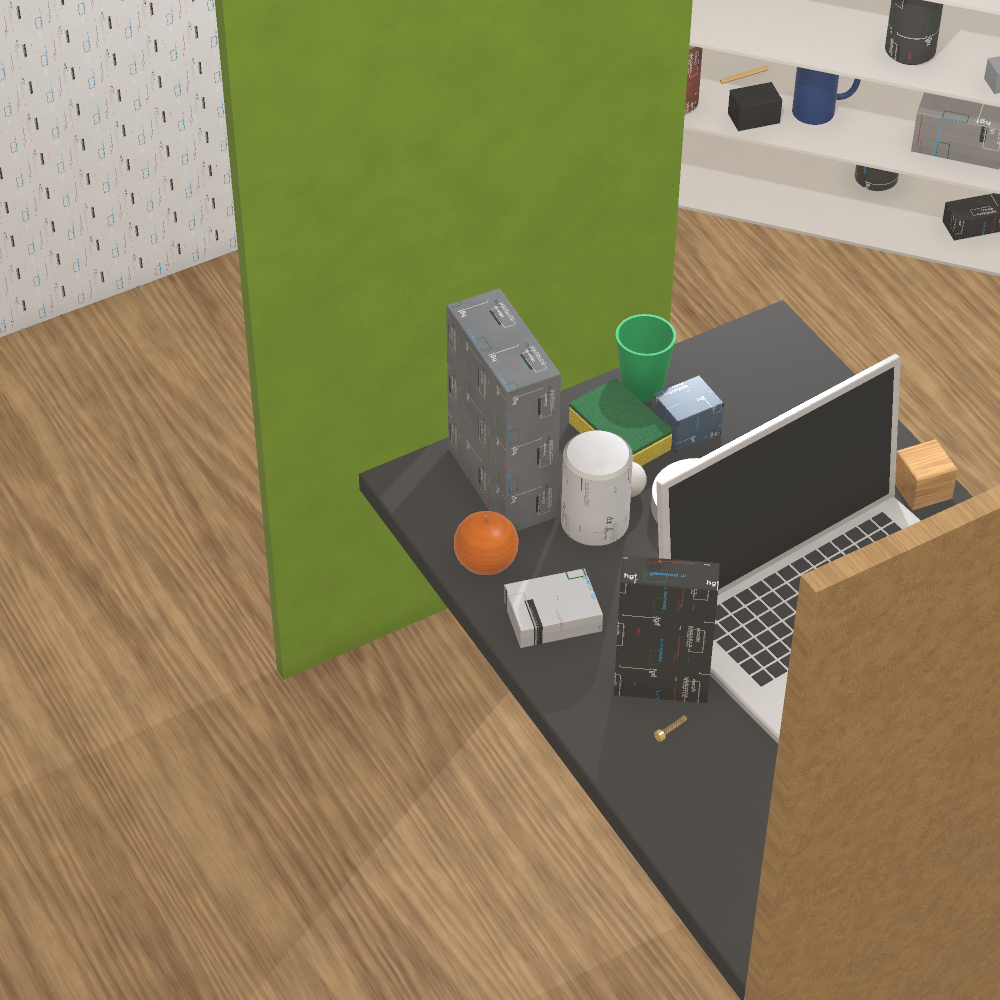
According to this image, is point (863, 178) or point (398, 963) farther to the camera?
point (863, 178)

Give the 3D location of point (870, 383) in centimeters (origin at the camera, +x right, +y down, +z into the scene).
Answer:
(38.6, -12.1, 270.8)

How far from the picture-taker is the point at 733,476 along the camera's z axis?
2.651m

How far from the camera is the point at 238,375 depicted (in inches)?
152.12

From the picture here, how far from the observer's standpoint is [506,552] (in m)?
2.742

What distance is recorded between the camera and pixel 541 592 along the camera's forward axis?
2.723m

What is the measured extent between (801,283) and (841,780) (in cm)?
191.4

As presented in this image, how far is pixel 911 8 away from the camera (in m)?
3.776

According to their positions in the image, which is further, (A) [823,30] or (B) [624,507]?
(A) [823,30]

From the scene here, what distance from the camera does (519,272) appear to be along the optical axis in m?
3.177

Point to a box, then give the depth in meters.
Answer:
(553, 608), 2.708 meters

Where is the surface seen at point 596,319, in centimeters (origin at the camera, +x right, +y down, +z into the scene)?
(12.3, -23.0, 331.4)

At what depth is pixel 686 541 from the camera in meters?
2.661

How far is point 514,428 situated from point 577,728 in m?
0.319

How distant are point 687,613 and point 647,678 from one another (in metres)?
0.112

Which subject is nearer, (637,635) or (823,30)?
(637,635)

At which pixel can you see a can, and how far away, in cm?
[596,487], 273.5 cm

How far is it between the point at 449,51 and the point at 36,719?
110.5 cm

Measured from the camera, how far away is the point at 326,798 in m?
3.334
